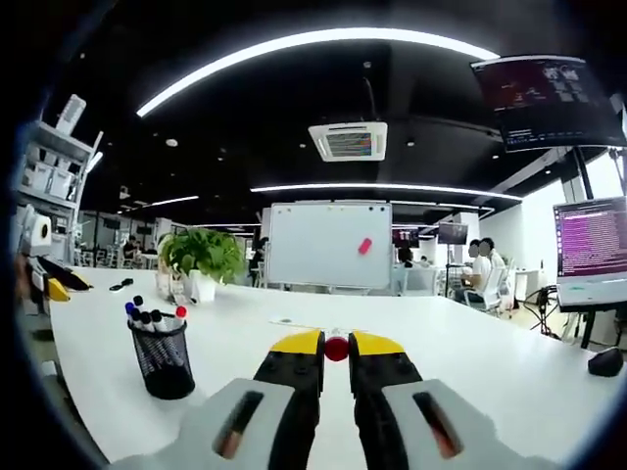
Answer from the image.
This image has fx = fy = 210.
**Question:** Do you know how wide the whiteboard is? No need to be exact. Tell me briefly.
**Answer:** Maybe 59 centimetres.

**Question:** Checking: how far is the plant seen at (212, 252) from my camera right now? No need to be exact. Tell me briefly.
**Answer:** The depth is 66 centimetres.

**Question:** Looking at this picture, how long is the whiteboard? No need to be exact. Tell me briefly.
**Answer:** Best guess, 89 centimetres.

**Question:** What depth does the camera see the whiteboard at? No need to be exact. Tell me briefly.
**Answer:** Estimated at 148 centimetres.

